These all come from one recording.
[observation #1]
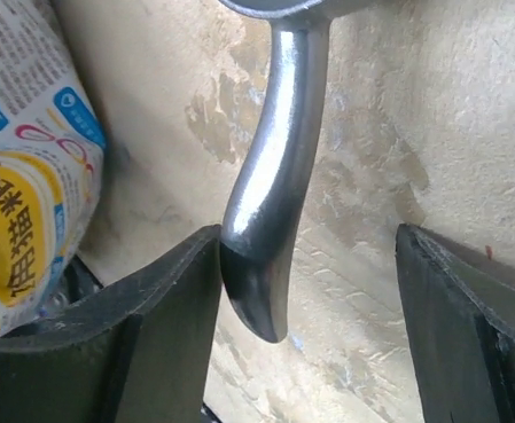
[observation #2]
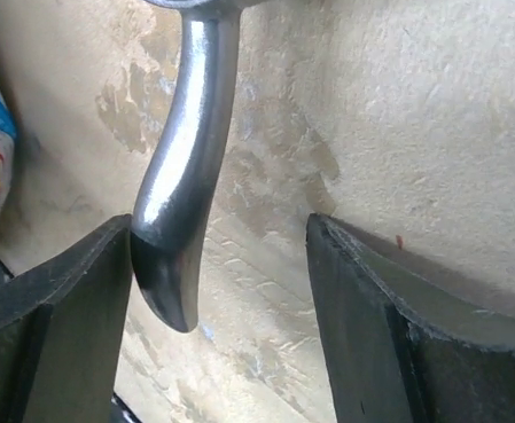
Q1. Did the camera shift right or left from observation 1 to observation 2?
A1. right

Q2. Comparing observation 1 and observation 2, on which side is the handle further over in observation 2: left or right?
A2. left

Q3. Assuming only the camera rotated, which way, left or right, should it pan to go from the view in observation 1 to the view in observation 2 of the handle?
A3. right

